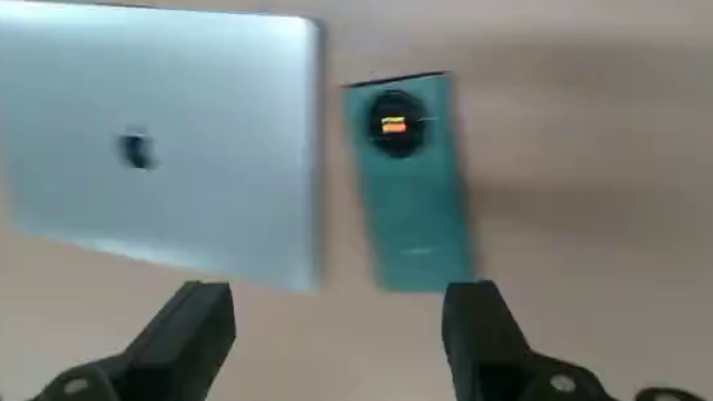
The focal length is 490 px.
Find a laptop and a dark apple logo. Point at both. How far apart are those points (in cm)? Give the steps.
Laptop: pixel (156, 131), depth ~ 38.1 cm
Dark apple logo: pixel (134, 144), depth ~ 39.1 cm
Offset in the image plane ~ 2.5 cm
Depth offset = 39.1 - 38.1 = 1.0 cm
Total distance = sqrt(offset in the image plane**2 + depth offset**2) = sqrt(2.5**2 + 1.0**2) = 2.7 cm
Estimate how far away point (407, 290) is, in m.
0.364
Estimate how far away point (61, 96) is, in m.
0.398
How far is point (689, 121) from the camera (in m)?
0.287
